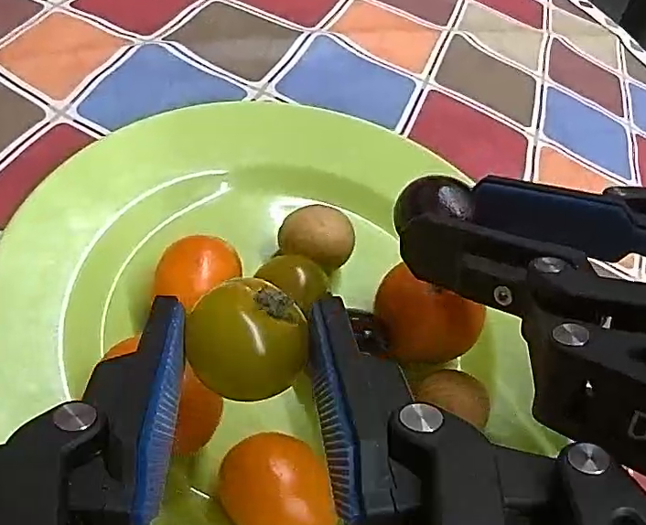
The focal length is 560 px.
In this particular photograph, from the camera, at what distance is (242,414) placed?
0.183 meters

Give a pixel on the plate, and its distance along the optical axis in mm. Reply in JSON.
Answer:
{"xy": [35, 281], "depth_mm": 177}

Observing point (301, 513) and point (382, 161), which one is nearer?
point (301, 513)

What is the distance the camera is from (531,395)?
0.646ft

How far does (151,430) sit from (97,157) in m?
0.162

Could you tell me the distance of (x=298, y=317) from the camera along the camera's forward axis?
122mm

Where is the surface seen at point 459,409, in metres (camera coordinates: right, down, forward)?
(0.045, 0.049, 0.177)

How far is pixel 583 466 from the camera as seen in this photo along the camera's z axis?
0.072 meters

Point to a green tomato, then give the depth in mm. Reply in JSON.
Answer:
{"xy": [247, 337], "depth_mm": 113}

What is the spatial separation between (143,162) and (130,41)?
0.383 feet

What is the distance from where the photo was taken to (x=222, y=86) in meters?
0.283

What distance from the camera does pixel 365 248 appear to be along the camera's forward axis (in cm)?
23.4

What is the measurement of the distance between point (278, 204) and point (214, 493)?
0.122 metres

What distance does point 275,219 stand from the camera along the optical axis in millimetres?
232

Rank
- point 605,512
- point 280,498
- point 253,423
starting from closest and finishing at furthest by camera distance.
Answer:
point 605,512, point 280,498, point 253,423

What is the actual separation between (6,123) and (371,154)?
17.6cm

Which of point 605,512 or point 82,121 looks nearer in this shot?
point 605,512

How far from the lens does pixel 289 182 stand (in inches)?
9.50

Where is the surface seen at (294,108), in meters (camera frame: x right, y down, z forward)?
(-0.013, -0.071, 0.253)
